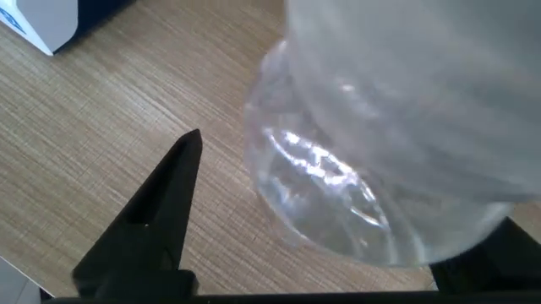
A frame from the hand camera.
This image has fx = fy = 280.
range to the point at (177, 122): 21.4cm
the point at (263, 213) ↔ the point at (282, 45) distance: 15.1cm
the point at (86, 49) distance from viewpoint: 21.7cm
Euclidean the point at (80, 29)–the point at (86, 49): 1.5cm
sensor-to-point at (80, 29) distance: 21.2cm
depth at the point at (282, 45): 25.1cm
the point at (185, 68) z distance from camera: 22.8cm
